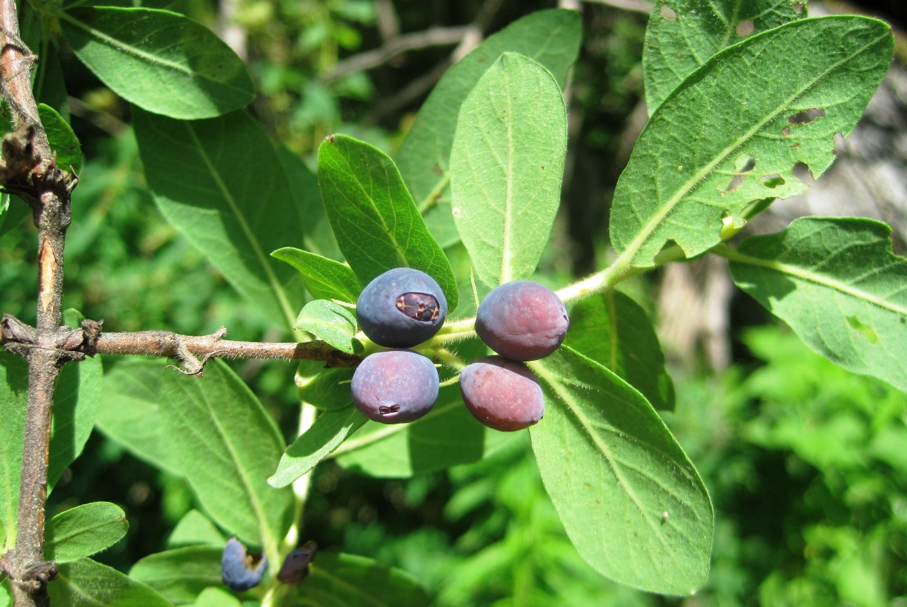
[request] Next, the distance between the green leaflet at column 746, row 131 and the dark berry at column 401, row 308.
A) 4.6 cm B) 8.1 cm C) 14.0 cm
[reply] A) 4.6 cm
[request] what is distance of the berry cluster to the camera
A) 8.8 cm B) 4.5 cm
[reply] A) 8.8 cm
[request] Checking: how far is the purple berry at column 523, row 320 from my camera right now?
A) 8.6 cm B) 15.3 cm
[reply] A) 8.6 cm
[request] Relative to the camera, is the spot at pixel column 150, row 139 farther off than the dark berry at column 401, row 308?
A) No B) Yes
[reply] B) Yes
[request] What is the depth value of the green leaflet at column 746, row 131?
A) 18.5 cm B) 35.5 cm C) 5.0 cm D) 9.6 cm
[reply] D) 9.6 cm
